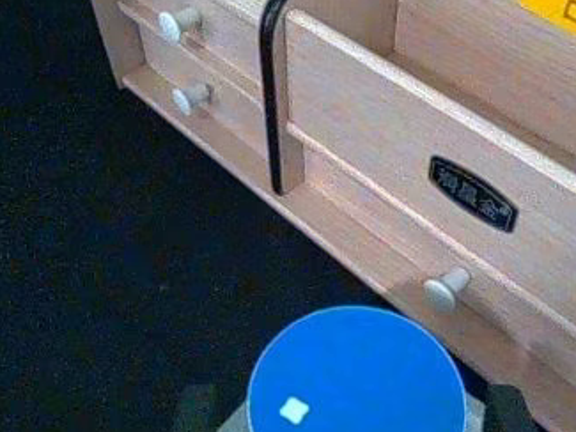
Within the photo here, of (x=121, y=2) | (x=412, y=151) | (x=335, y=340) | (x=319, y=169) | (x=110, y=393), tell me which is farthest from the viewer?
(x=121, y=2)

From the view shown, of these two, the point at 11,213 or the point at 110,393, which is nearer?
the point at 110,393

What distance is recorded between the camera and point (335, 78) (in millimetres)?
215

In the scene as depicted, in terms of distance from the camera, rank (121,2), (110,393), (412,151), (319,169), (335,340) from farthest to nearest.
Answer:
(121,2) → (319,169) → (110,393) → (412,151) → (335,340)

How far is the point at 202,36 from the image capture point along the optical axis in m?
0.271

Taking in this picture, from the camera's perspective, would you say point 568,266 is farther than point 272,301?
No

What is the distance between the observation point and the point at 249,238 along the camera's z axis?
10.78 inches

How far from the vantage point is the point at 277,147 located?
257mm

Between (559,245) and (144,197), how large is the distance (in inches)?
6.72

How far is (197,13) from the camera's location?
10.37 inches

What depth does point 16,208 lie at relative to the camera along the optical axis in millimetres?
289

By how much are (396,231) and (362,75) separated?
0.219 ft

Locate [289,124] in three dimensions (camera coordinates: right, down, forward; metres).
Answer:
(0.001, -0.033, 0.250)

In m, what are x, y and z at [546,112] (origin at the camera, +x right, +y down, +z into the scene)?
(0.087, -0.035, 0.231)

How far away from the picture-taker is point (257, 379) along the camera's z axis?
17.5cm

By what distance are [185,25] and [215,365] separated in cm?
12.6

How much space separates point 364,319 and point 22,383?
12.5cm

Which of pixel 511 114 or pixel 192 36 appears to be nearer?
pixel 511 114

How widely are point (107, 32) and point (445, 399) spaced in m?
0.222

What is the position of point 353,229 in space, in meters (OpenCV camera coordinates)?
(0.025, 0.005, 0.268)

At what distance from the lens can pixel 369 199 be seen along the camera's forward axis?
251 mm

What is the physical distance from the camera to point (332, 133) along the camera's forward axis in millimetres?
234

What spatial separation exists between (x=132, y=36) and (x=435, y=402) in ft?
0.725
